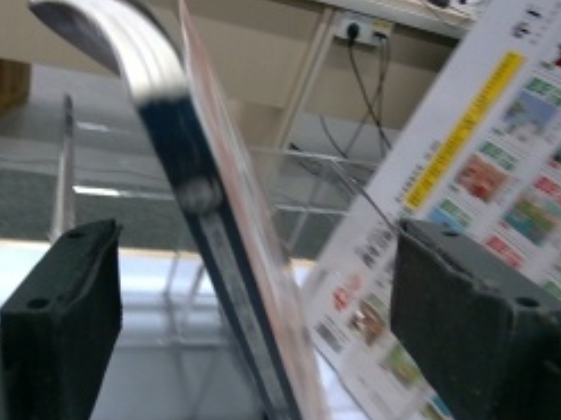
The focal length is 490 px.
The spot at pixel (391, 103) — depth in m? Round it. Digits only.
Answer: 1.7
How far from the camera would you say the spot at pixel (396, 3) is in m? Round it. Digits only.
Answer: 1.5
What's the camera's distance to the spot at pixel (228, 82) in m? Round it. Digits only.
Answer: 1.5
